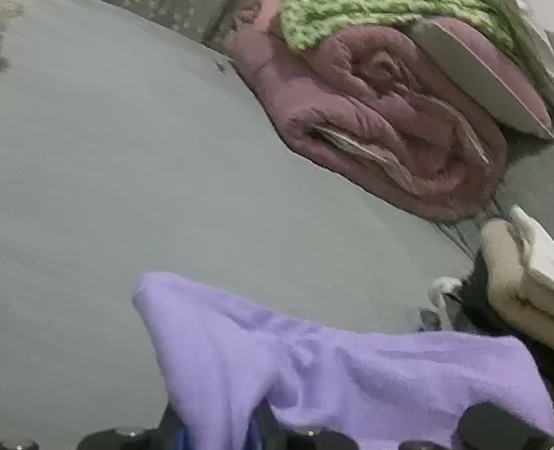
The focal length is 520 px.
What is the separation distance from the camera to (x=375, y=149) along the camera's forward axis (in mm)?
995

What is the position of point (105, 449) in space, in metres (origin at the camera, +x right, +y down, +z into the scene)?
(-0.031, 0.041, 0.086)

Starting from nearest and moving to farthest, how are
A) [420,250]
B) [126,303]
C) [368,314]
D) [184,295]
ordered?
1. [184,295]
2. [126,303]
3. [368,314]
4. [420,250]

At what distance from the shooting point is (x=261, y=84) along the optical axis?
3.681 ft

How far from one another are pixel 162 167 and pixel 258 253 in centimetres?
14.2

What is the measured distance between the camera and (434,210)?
1095mm

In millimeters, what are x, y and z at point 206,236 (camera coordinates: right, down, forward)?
(-63, 10, 466)

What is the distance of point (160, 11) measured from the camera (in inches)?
87.46

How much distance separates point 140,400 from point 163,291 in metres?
0.122

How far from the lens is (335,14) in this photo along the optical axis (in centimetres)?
99.0

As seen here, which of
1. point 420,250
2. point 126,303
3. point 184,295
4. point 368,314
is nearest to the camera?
point 184,295

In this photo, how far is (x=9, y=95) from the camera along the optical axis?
1.576 feet

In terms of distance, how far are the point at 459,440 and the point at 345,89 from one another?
874mm

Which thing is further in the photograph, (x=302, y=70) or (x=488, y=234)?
(x=302, y=70)

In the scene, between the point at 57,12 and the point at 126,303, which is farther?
the point at 57,12

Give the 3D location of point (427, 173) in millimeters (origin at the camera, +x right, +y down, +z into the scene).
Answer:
(316, -112, 1061)

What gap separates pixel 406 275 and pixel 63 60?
22.60 inches

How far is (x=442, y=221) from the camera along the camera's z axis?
3.684ft

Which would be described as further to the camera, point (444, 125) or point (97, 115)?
point (444, 125)

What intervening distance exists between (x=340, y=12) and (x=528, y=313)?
745 mm

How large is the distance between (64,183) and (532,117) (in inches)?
39.37

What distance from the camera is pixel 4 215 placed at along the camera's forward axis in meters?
0.318

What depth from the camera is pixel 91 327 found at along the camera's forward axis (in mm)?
282
